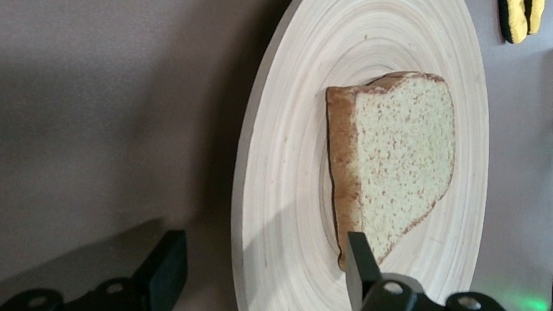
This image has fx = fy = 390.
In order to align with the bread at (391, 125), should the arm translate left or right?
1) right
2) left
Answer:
1
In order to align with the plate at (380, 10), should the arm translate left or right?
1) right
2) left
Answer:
1
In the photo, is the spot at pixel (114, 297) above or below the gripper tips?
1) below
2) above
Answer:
1
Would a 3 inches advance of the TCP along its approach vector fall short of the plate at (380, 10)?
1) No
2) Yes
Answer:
2
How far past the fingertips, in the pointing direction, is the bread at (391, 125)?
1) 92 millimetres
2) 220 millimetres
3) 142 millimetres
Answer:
1
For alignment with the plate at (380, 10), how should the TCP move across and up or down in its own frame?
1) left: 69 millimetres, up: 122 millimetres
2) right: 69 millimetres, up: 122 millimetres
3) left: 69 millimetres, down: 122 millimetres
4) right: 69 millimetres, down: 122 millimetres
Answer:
2
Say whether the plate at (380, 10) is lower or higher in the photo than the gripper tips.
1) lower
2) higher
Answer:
2
